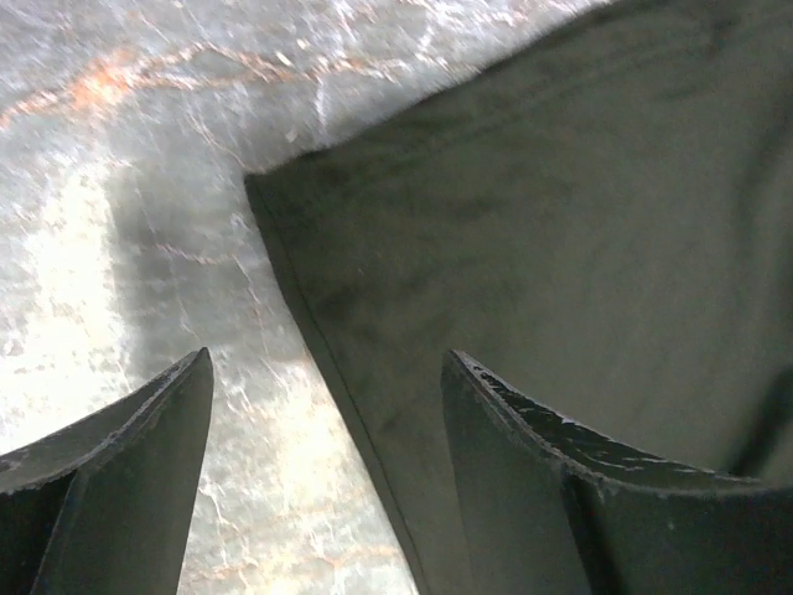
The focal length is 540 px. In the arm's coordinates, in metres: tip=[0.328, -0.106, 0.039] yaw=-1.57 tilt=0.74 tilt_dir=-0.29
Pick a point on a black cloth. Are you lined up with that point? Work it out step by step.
Black cloth: pixel (579, 223)
Going straight down, the gripper lands at: (307, 342)
Error right in the picture ≈ 0.097 m
Error up in the picture ≈ 0.037 m
Picture right, in the arm's axes = (cos(yaw), sin(yaw)) = (cos(-1.57), sin(-1.57)) = (0.001, -1.000)
Picture up, in the arm's axes = (-sin(yaw), cos(yaw)) = (1.000, 0.001)
Move = error right × picture right + error up × picture up = 0.097 × (0.001, -1.000) + 0.037 × (1.000, 0.001) = (0.037, -0.097) m
Target = tip + move = (0.328, -0.106) + (0.037, -0.097) = (0.365, -0.203) m
Length of the move = √(0.037² + (-0.097)²) = 0.104 m
Lined up (within 0.02 m)? 0.104 ≥ 0.02, so no
